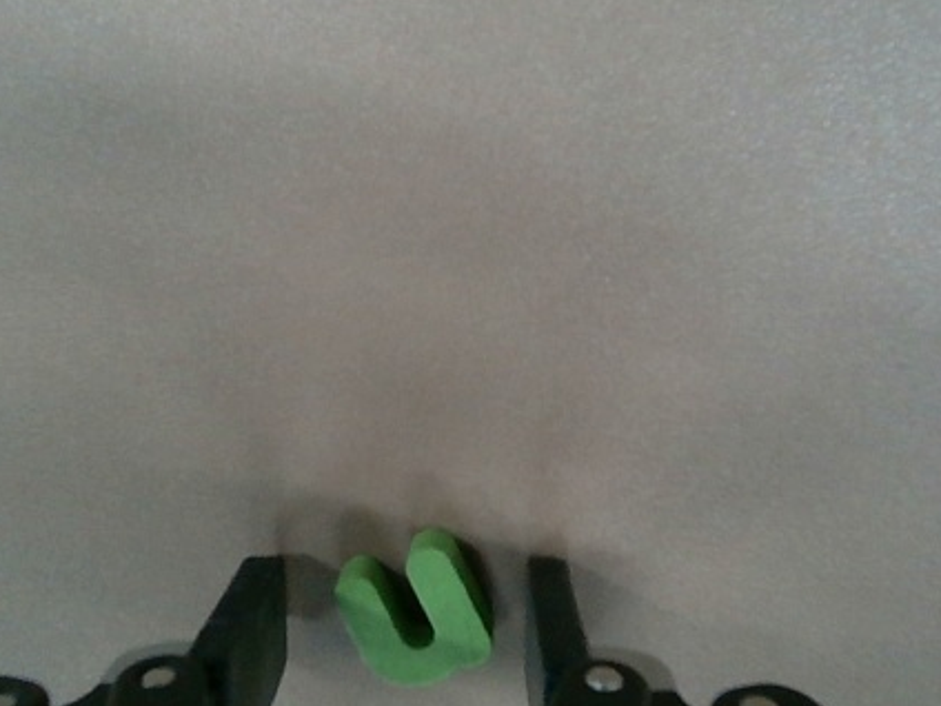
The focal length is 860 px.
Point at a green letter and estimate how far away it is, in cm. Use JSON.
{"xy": [451, 607], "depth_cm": 14.9}
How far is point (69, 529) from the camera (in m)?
0.162
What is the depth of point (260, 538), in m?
0.159
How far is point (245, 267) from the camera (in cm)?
14.8
